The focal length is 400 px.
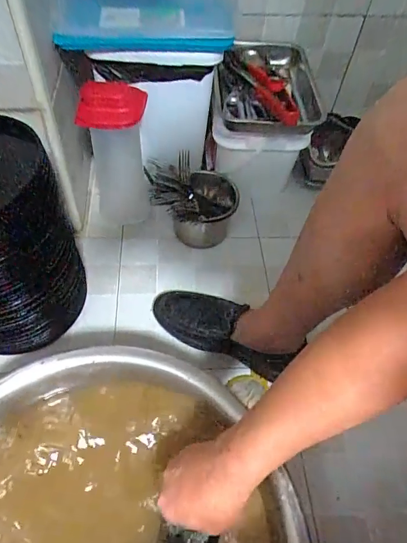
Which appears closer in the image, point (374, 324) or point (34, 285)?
point (374, 324)

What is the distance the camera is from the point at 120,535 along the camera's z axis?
1.594 feet

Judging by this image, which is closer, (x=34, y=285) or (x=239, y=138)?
(x=34, y=285)

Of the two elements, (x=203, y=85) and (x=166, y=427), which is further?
(x=203, y=85)

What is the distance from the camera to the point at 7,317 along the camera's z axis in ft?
2.102

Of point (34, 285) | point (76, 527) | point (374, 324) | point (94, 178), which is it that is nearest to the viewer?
point (374, 324)

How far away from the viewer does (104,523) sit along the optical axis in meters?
0.490

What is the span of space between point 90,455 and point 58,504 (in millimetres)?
65

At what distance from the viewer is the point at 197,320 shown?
2.384ft

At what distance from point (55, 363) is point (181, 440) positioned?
7.82 inches

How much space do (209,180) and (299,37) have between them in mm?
470

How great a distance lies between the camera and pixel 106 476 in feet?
1.675

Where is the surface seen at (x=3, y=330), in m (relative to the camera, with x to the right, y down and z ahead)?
(-0.327, 0.095, 0.640)

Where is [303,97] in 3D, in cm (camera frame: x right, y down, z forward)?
(26.0, -45.5, 104.7)

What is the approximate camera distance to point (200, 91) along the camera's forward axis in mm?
805

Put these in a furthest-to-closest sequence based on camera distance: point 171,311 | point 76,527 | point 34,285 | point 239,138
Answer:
1. point 239,138
2. point 171,311
3. point 34,285
4. point 76,527

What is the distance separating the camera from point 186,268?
2.758ft

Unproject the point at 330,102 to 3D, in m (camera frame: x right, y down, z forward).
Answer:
(0.349, -0.467, 1.111)

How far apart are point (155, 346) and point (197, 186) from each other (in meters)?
0.359

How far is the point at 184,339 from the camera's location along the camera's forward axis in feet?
2.393

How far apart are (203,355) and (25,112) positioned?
50.0cm

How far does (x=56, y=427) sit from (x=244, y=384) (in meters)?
0.312

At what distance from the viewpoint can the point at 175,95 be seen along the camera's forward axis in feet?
2.651
